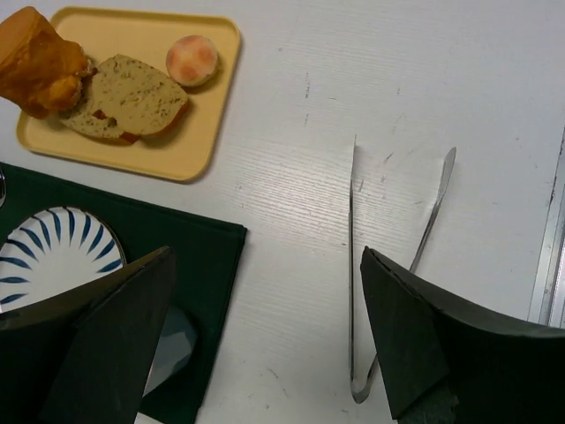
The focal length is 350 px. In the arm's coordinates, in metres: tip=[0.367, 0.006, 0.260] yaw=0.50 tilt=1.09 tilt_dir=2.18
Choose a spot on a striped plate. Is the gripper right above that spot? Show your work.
Striped plate: pixel (62, 249)
Spot straight below the gripper: (322, 273)
Error right in the image ~ -0.334 m
Error up in the image ~ 0.027 m
Image right, in the arm's axes = (cos(yaw), sin(yaw)) = (cos(0.50), sin(0.50)) = (0.878, 0.479)
Image up, in the arm's axes = (-sin(yaw), cos(yaw)) = (-0.479, 0.878)
Move = error right * image right + error up * image up = -0.334 * (0.878, 0.479) + 0.027 * (-0.479, 0.878) = (-0.306, -0.136) m
New position = tip + move = (0.367, 0.006) + (-0.306, -0.136) = (0.061, -0.130) m
Distance to move = sqrt((-0.306)**2 + (-0.136)**2) = 0.335 m
Lined up (within 0.02 m)? 0.335 >= 0.02, so no
